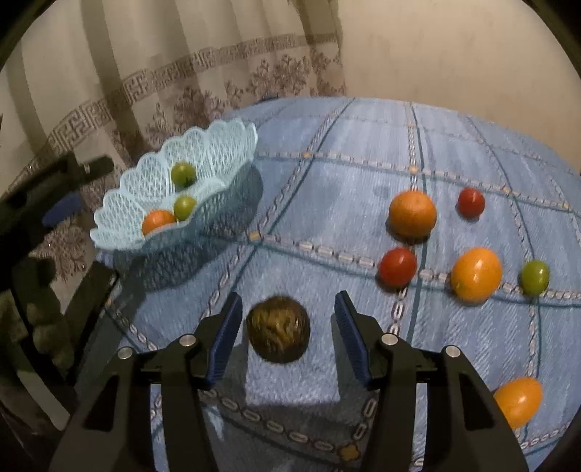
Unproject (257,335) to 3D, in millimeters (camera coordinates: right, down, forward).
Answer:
(-18, 57, 123)

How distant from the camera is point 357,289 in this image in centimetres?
14.6

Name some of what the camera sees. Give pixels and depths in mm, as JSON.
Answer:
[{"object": "blue bedcover", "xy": [327, 174], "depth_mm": 229}, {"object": "dark brown fruit", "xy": [278, 329], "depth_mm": 118}, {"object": "basket", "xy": [214, 145], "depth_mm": 275}]

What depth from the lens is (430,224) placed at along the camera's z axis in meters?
0.145

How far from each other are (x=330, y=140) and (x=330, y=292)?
209 millimetres

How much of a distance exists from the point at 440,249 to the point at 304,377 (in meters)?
0.139

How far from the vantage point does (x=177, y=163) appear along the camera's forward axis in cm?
26.0

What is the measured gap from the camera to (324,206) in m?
0.201

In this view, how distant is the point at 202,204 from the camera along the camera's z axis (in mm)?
147

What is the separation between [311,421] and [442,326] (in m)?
0.101

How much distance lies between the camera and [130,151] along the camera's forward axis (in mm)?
323

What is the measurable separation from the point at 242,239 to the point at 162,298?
91mm

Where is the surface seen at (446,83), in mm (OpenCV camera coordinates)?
(704, -697, 621)

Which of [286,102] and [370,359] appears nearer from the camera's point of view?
[370,359]

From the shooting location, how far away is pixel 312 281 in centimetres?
15.7

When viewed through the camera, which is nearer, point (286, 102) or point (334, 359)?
point (334, 359)

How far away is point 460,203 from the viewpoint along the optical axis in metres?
0.157

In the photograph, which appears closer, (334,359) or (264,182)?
(334,359)
